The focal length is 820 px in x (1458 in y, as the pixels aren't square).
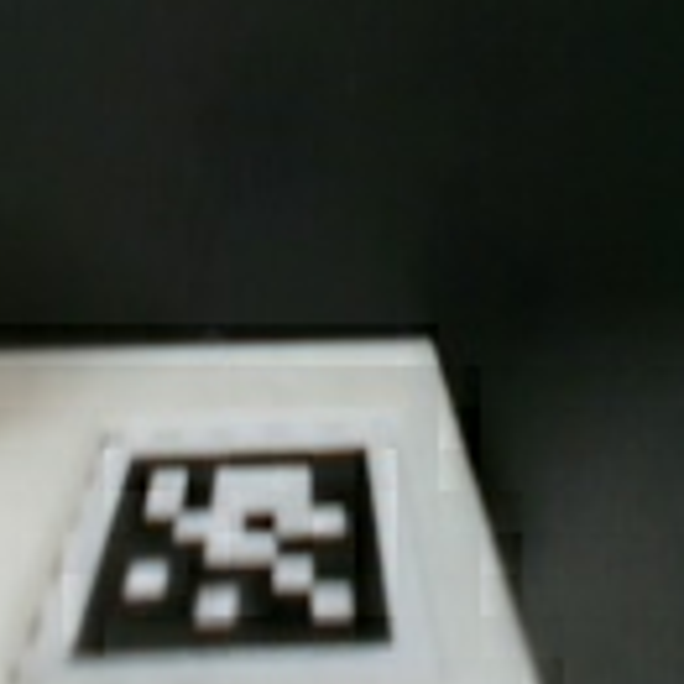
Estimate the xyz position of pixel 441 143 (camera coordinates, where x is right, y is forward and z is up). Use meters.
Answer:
(0.011, 0.092, 0.013)

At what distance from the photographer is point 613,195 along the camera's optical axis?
0.309ft

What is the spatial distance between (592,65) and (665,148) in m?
0.01

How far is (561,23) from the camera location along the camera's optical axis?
0.09 metres

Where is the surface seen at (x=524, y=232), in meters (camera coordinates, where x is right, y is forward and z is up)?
(0.021, 0.095, 0.007)

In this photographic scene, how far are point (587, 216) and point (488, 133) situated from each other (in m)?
0.01

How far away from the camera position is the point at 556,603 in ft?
0.34

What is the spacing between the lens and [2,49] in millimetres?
89

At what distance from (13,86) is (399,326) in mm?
46

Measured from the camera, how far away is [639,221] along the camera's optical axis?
9.5cm

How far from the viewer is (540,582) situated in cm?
10.2

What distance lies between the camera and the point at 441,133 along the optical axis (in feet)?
0.30

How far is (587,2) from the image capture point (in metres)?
0.09

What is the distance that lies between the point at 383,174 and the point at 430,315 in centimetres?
1.1

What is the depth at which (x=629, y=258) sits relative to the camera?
0.10m

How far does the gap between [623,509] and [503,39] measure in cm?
3.6

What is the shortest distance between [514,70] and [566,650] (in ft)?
0.14

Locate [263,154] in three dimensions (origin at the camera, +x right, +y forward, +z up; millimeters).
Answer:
(-9, 92, 12)
